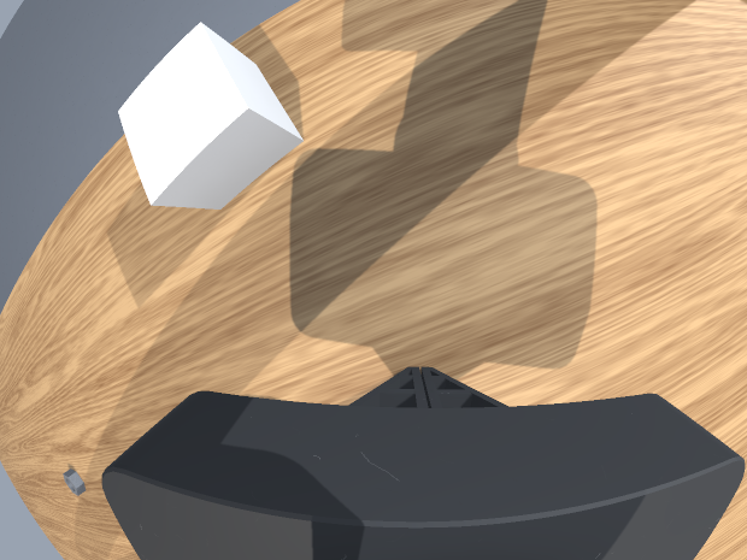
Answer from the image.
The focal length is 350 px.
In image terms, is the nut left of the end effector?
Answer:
Yes
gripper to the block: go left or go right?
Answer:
Pretty sure it's left.
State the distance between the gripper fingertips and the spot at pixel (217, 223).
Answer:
I estimate 11.9 cm.
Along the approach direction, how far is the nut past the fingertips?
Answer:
3.5 cm or so.
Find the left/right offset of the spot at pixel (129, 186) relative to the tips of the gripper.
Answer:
Should be 16.6 cm left.
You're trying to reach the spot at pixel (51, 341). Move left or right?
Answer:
Left for the spot at pixel (51, 341).
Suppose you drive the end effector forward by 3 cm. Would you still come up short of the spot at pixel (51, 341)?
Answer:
Yes
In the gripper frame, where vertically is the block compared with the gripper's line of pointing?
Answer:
You need 10.2 cm up.
